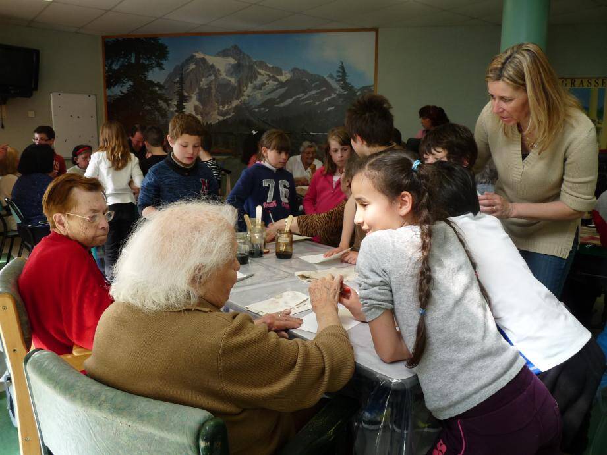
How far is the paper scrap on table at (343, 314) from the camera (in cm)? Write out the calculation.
Endpoints: (299, 328), (360, 322)
True span ≈ 19.7 cm
Span in the image = √((360 - 299)² + (328 - 322)²) = 61 px
Focal length ≈ 480 px
Depth = focal length × true span / span in the image = 480 × 19.7 / 61 = 155.0 cm
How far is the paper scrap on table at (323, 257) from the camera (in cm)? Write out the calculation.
Endpoints: (299, 258), (349, 250)
True span ≈ 25.3 cm
Span in the image = √((349 - 299)² + (258 - 250)²) = 51 px
Depth = focal length × true span / span in the image = 480 × 25.3 / 51 = 238.1 cm
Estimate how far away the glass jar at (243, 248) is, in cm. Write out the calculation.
Endpoints: (242, 232), (244, 264)
True span ≈ 15.4 cm
Span in the image = √((244 - 242)² + (264 - 232)²) = 32 px
Depth = focal length × true span / span in the image = 480 × 15.4 / 32 = 231.0 cm
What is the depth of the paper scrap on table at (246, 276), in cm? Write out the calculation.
Endpoints: (236, 274), (254, 274)
True span ≈ 7.5 cm
Span in the image = 254 - 236 = 18 px
Depth = focal length × true span / span in the image = 480 × 7.5 / 18 = 200.0 cm
